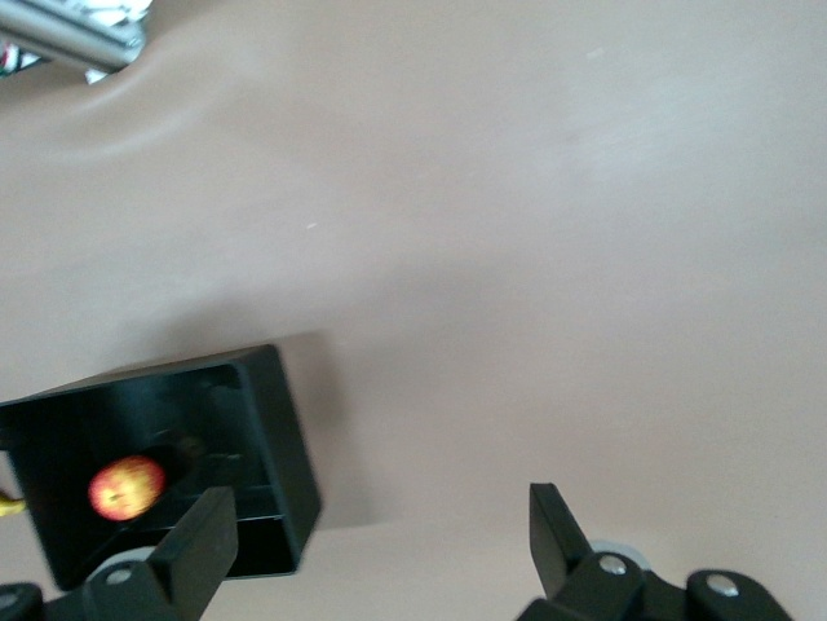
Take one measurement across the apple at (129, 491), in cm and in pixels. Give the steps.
Actual size: about 6.4 cm
Edges: (115, 462), (141, 514)
Size in the image = sqrt((141 - 115)^2 + (514 - 462)^2) = 58 px
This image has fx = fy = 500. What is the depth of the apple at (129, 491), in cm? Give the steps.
Distance = focal length * actual size / size in the image = 500 * 6.4 / 58 = 55.2 cm
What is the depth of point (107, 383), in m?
0.48
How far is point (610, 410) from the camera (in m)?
0.53
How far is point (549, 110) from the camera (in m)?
0.48
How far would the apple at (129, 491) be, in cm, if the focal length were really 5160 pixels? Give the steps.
Distance = focal length * actual size / size in the image = 5160 * 6.4 / 58 = 569.4 cm
